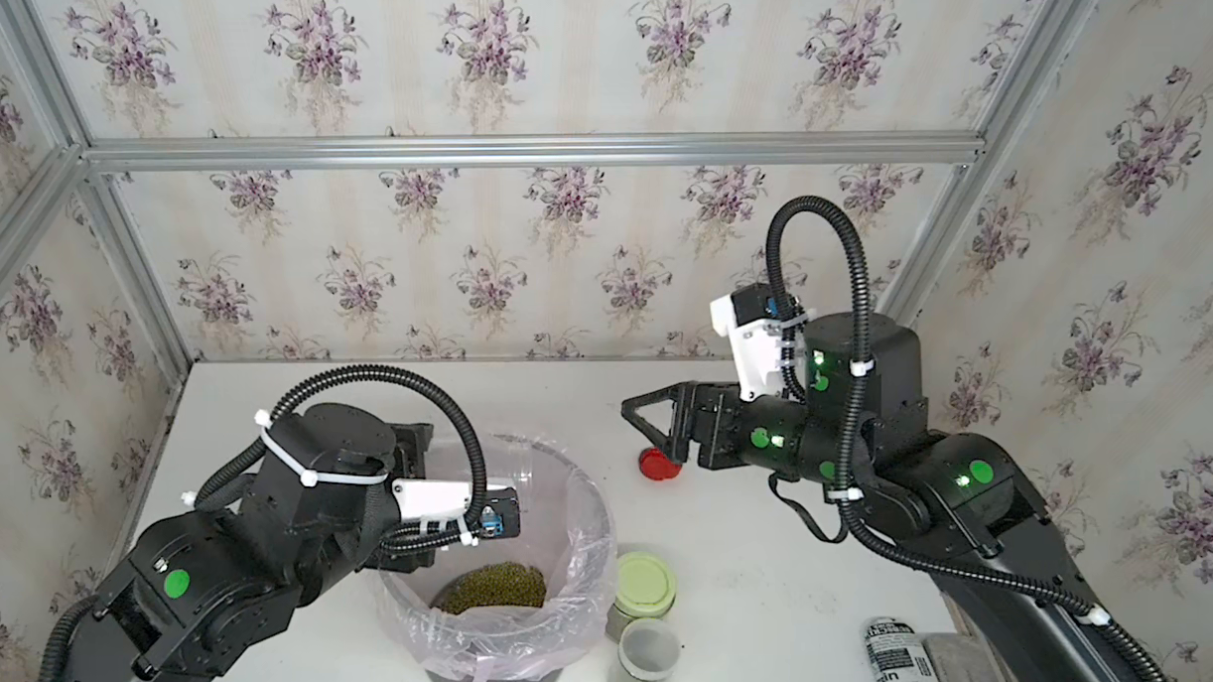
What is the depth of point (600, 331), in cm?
123.1
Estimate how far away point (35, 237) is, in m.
0.84
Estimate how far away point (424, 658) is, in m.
0.64
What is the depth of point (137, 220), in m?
1.06
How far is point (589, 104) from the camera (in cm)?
96.2
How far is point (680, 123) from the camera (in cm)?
97.7
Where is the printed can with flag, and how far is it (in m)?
(906, 680), 0.852 m
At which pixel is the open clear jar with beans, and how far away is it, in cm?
(636, 680), 78.6 cm
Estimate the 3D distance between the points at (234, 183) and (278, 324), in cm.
25.9
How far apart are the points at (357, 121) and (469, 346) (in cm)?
41.2
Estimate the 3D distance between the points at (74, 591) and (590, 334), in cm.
85.7
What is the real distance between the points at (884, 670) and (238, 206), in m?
1.06
